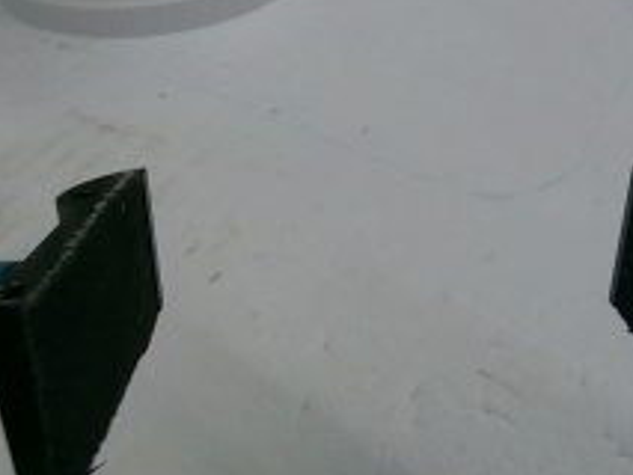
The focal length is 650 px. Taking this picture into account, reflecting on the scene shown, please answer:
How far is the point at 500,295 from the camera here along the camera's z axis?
188 mm

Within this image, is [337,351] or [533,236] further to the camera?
[533,236]

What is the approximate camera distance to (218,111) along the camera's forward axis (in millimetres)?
260

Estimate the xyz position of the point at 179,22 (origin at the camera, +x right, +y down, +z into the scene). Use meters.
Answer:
(-0.063, -0.101, 0.304)

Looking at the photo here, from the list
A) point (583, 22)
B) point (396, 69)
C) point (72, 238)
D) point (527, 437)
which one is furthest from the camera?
point (583, 22)

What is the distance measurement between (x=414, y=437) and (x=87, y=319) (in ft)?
0.320

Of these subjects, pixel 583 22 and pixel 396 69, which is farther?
pixel 583 22

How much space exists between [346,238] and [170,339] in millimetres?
63

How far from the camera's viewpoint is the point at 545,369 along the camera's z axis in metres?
0.170

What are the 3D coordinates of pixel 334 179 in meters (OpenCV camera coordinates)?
(0.007, -0.020, 0.227)

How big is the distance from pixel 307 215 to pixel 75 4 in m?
0.172

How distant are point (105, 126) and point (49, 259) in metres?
0.185

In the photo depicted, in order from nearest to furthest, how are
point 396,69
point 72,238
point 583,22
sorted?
point 72,238, point 396,69, point 583,22

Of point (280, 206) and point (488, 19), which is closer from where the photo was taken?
point (280, 206)

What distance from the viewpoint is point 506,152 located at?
0.768 ft

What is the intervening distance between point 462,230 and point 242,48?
5.64 inches

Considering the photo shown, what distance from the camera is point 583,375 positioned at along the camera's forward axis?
168 millimetres

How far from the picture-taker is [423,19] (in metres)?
0.306

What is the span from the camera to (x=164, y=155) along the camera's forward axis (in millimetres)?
241

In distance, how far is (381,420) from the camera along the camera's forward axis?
6.38 inches

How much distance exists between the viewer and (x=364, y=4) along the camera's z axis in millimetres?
319

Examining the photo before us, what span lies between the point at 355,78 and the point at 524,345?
0.143 metres

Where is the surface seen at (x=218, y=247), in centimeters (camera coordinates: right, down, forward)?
(-3.1, 0.3, 20.6)
